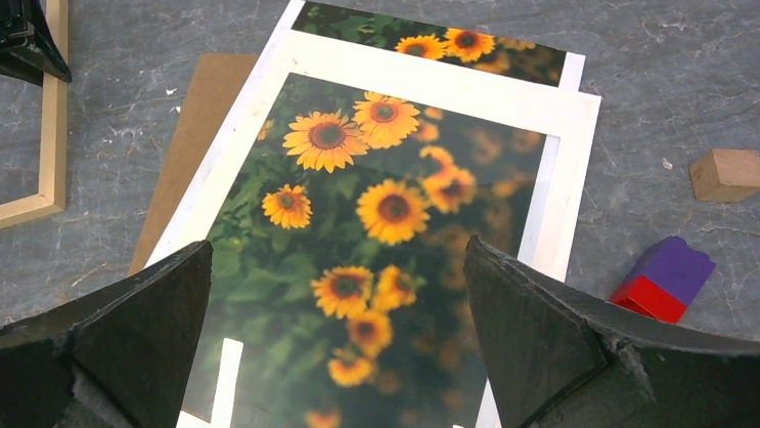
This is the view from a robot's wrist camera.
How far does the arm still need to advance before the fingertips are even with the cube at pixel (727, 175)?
It's 13.2 centimeters.
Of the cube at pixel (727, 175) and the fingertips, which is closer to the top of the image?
The cube at pixel (727, 175) is nearer the top of the image than the fingertips.
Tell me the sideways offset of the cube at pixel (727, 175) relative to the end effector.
Looks like 28.0 centimeters right.
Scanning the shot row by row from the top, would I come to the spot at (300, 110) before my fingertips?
Yes.
